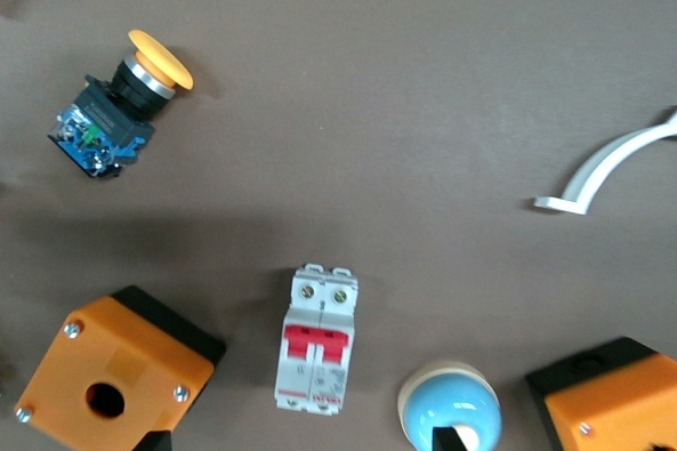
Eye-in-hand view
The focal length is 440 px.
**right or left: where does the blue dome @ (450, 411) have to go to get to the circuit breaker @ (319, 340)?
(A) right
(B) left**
(B) left

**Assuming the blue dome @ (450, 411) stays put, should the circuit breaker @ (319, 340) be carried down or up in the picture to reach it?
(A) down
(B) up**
(A) down

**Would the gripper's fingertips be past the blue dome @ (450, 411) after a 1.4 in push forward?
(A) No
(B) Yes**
(A) No

